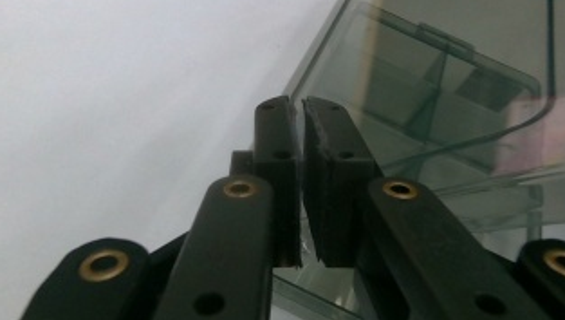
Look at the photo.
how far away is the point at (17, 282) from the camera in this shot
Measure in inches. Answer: 7 inches
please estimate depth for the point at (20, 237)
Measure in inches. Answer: 7 inches
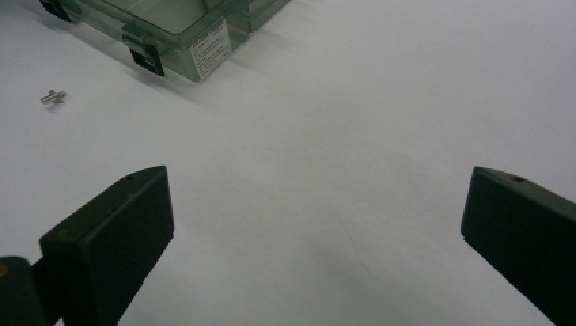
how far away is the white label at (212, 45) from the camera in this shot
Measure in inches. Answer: 8 inches
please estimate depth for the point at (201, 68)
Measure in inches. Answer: 8 inches
